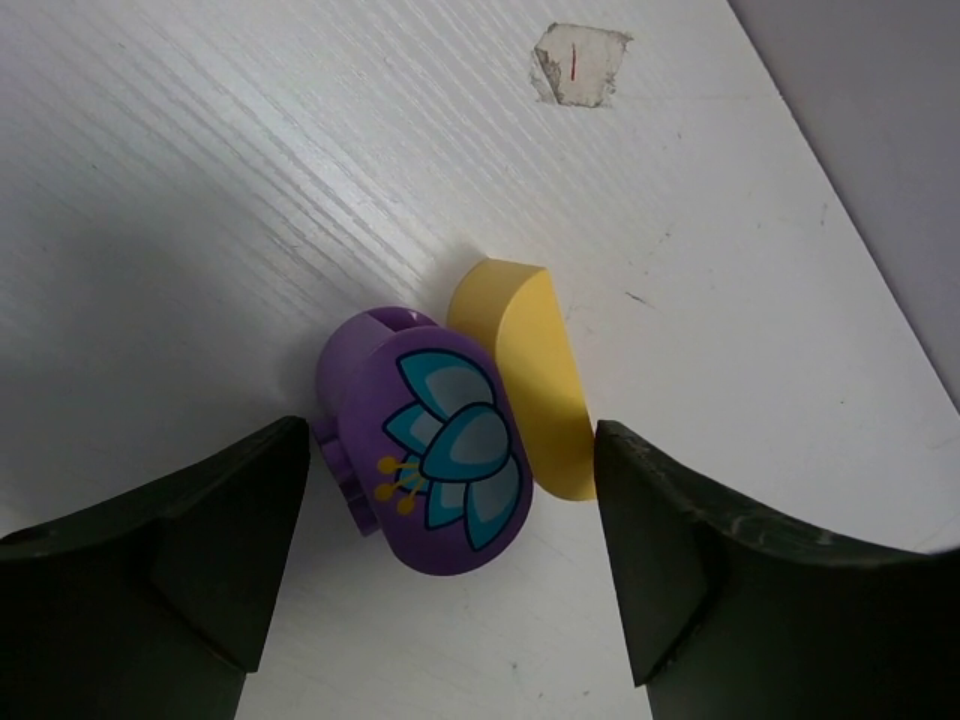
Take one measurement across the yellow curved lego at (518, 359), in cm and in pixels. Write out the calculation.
Actual span ≈ 6.5 cm
Endpoints: (485, 260), (564, 499)
Span in the image = √((564 − 485)² + (499 − 260)²) = 252 px
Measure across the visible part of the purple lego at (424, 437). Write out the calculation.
Actual span ≈ 3.9 cm
Endpoints: (333, 473), (508, 406)
Span in the image = √((508 − 333)² + (473 − 406)²) = 187 px
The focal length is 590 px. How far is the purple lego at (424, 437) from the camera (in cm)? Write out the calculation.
Depth = focal length × actual span ÷ span in the image = 590 × 3.9 ÷ 187 = 12.3 cm
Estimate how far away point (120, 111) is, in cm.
12.3
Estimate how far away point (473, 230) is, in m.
0.16
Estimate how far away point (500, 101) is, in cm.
15.4
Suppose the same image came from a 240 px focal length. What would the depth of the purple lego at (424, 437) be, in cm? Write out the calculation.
Depth = focal length × actual span ÷ span in the image = 240 × 3.9 ÷ 187 = 5.0 cm
